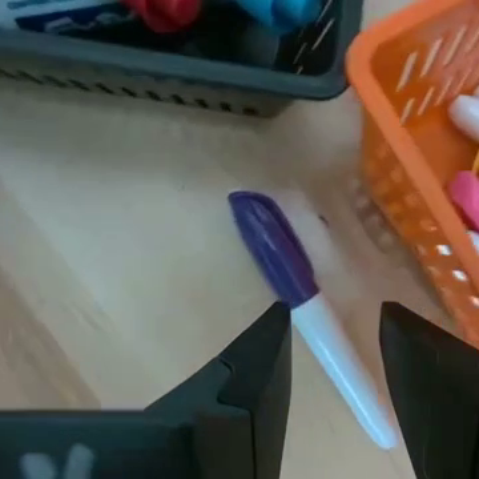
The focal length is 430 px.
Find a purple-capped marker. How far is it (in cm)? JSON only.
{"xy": [292, 272], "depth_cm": 12.7}
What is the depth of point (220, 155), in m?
0.138
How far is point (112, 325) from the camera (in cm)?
13.1
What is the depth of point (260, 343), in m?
0.081
